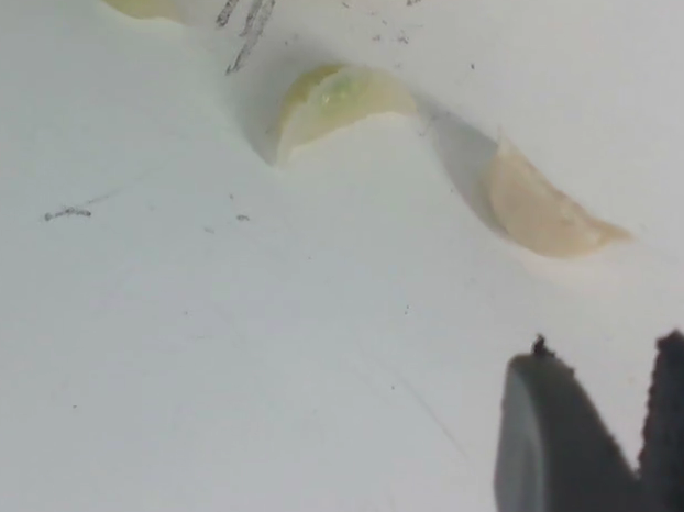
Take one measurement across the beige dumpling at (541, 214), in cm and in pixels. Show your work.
True size ~ 4.9 cm
Endpoints: (486, 172), (591, 252)
Size in pixels = sqrt((591 - 486)**2 + (252 - 172)**2) = 132 px
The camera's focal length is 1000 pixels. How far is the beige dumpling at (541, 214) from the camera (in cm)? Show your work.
Distance from the camera = focal length * true size / size in pixels = 1000 * 4.9 / 132 = 37.1 cm
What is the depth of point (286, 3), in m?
0.410
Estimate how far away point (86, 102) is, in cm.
38.1
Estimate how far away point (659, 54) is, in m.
0.420
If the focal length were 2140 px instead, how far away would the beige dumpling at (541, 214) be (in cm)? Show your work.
Distance from the camera = focal length * true size / size in pixels = 2140 * 4.9 / 132 = 79.4 cm
